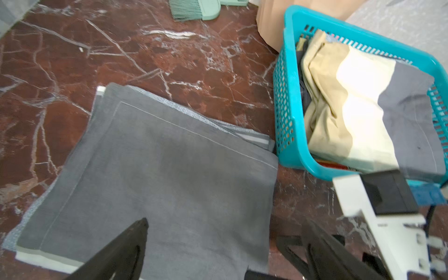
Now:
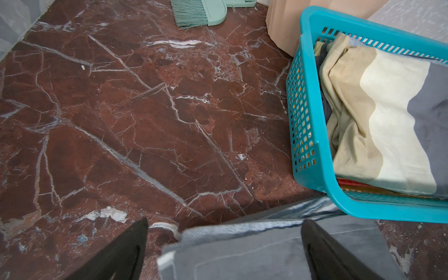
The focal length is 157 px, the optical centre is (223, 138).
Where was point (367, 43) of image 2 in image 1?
[343, 42]
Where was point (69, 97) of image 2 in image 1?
[67, 76]
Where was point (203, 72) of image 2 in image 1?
[196, 61]
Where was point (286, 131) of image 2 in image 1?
[272, 119]
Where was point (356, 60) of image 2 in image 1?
[332, 54]
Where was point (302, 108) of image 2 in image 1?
[285, 95]
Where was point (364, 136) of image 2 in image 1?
[335, 118]
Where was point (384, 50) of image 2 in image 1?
[358, 49]
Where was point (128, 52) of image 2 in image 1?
[125, 38]
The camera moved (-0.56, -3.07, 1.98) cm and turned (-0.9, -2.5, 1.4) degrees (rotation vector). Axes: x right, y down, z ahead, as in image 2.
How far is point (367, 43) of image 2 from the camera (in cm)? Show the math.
In image 1: (343, 42)
Lens distortion: small, but non-square pixels can throw off triangulation
Estimated depth ≈ 24.3 cm
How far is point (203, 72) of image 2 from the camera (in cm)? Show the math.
In image 1: (196, 61)
Lens distortion: small, but non-square pixels can throw off triangulation
Estimated depth ≈ 28.4 cm
